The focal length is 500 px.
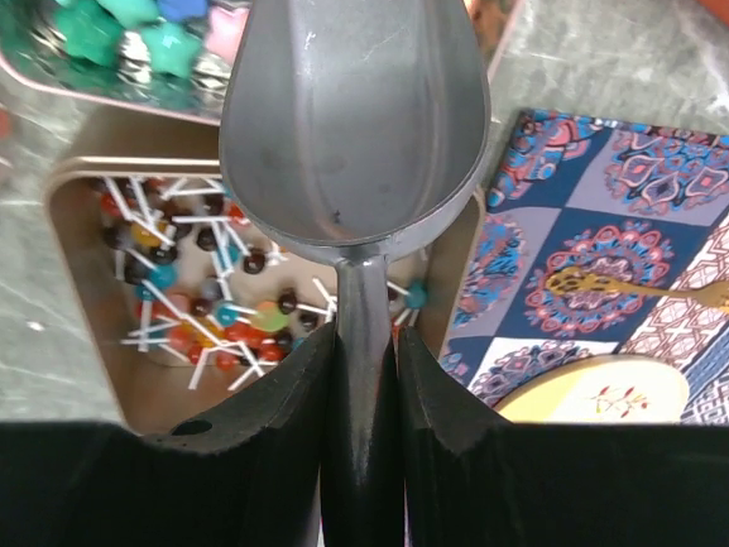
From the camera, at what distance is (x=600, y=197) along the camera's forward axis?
0.297 m

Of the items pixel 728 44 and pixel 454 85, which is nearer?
pixel 454 85

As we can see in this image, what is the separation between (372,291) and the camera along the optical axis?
0.123 meters

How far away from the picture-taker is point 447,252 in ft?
0.903

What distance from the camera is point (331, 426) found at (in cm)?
11.5

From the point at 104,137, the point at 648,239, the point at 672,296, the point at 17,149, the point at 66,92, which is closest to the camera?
the point at 66,92

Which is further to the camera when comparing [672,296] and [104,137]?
[672,296]

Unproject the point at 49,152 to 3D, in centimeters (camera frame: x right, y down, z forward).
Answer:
(-14.9, -5.8, 24.0)

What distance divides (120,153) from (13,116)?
0.249ft

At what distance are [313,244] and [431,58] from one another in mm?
65

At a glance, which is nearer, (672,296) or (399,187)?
(399,187)

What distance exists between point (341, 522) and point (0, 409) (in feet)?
1.173

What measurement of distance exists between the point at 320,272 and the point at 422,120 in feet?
0.567

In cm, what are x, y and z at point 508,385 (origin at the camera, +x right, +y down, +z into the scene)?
(12.3, 9.6, 41.7)

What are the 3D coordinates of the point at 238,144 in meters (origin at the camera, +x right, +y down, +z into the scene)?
(-0.033, -0.034, 0.131)

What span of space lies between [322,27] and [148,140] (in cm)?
9.8

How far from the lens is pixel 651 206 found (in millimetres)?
307

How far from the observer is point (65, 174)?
188 millimetres

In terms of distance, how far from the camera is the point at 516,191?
0.274 meters

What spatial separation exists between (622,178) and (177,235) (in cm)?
25.5

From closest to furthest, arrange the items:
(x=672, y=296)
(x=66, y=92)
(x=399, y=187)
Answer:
(x=399, y=187)
(x=66, y=92)
(x=672, y=296)

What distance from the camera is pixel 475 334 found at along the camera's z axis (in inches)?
14.39

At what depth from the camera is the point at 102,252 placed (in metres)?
0.260
